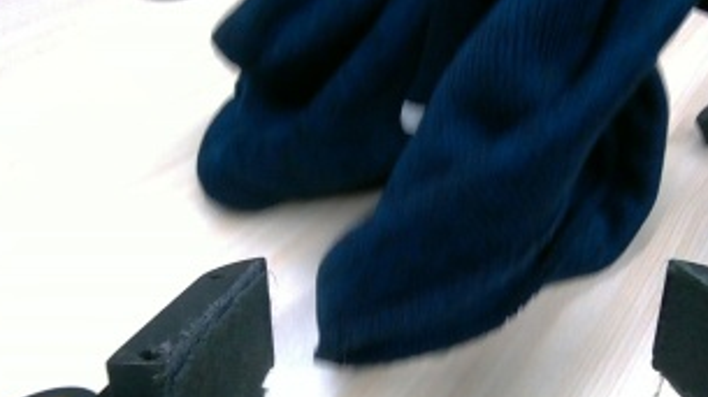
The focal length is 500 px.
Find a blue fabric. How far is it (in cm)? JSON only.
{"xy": [486, 152], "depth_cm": 13.4}
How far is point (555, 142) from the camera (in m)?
0.128
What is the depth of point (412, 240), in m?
0.147
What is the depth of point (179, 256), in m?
0.210
